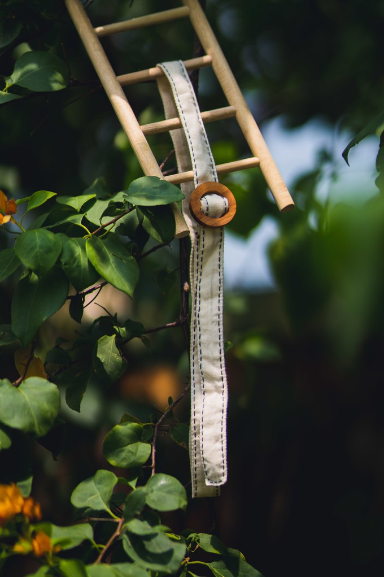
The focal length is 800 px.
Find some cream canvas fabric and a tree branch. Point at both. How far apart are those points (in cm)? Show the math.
Cream canvas fabric: pixel (203, 285), depth ≈ 84.9 cm
Tree branch: pixel (160, 422), depth ≈ 88.6 cm
Gap in the image plane ≈ 15.9 cm
Depth gap = 88.6 - 84.9 = 3.7 cm
Total distance = √(gap in the image plane² + depth gap²) = √(15.9² + 3.7²) = 16.3 cm
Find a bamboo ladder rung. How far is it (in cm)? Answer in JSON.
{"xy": [219, 170], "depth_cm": 87.8}
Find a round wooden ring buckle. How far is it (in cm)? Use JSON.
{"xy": [197, 204], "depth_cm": 82.8}
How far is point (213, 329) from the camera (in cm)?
84.8
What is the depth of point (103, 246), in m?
0.822
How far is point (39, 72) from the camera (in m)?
0.921
